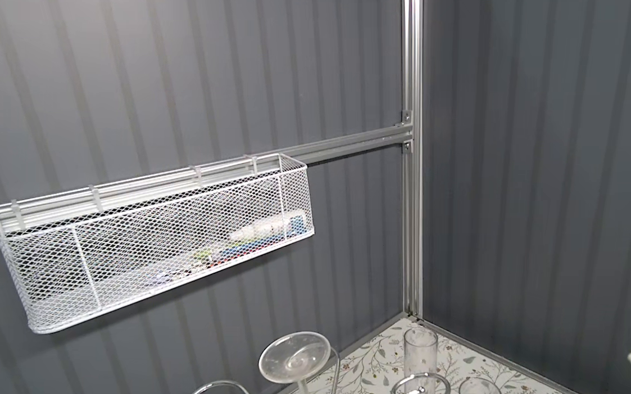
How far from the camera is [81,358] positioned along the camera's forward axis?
54.8cm

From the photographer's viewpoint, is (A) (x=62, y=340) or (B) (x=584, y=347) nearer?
(A) (x=62, y=340)

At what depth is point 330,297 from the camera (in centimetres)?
85.2

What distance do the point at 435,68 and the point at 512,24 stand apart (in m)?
0.170

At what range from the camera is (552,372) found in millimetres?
757

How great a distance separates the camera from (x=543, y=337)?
0.758m

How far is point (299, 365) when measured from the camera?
0.341 m

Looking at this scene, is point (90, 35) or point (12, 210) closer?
point (12, 210)

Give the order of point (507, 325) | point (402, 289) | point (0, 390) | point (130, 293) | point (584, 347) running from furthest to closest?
1. point (402, 289)
2. point (507, 325)
3. point (584, 347)
4. point (0, 390)
5. point (130, 293)

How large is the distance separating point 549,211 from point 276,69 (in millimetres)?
562

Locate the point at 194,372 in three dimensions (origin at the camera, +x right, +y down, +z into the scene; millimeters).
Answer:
(-221, 302, 664)

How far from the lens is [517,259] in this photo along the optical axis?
77.4 centimetres

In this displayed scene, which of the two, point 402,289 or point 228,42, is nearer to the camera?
point 228,42

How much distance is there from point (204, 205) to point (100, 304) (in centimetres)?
16.7

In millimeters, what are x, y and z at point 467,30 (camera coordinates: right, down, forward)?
(300, -299, 779)

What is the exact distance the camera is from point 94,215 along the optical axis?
1.672 feet

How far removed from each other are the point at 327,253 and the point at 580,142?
507mm

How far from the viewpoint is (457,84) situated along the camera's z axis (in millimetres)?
814

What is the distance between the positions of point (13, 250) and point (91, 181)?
158 mm

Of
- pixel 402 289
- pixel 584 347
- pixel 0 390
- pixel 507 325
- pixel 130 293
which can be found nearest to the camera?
pixel 130 293

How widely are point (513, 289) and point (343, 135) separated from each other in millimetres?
484

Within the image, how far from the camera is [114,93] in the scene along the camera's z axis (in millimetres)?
541

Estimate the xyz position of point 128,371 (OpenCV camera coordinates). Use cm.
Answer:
(-30.4, 26.7, 59.2)
